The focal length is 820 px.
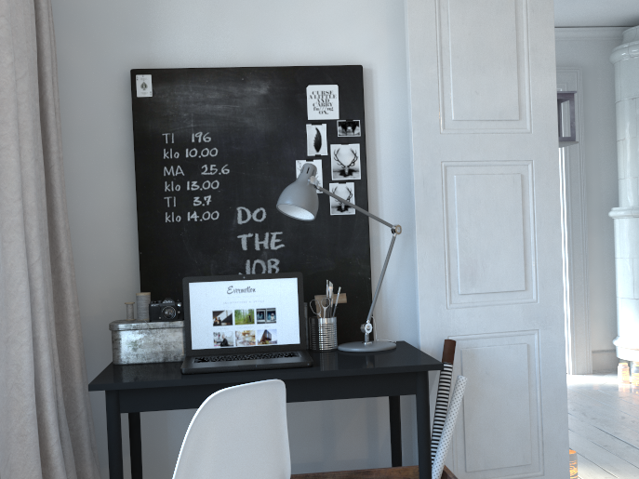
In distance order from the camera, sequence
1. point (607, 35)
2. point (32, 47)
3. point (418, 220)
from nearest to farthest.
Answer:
point (32, 47) < point (418, 220) < point (607, 35)

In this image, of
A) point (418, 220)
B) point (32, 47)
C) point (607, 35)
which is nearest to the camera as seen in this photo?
point (32, 47)

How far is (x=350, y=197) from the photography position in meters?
3.44

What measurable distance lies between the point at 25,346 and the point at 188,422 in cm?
101

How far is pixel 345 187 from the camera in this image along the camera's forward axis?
344 cm

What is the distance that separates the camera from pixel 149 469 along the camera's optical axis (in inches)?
134

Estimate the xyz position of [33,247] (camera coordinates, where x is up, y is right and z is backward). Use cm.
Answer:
(-3, -92, -267)

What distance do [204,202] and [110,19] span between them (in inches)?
33.0

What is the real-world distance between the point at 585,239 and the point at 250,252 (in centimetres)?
412

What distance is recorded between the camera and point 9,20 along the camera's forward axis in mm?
2601

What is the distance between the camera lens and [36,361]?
8.76 ft

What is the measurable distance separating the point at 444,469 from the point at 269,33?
1901 millimetres

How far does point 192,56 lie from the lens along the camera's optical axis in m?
3.43

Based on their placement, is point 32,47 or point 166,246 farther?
point 166,246

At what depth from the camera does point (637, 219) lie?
630 cm

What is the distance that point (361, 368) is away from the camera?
2.72m

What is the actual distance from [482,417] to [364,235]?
0.90m

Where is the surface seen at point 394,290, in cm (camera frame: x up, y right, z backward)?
(-22, 32, -352)

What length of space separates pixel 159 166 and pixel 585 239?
14.4 feet

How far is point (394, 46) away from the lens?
139 inches

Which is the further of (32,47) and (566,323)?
(566,323)

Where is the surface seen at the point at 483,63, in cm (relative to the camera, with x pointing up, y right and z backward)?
(73, 68, -343)
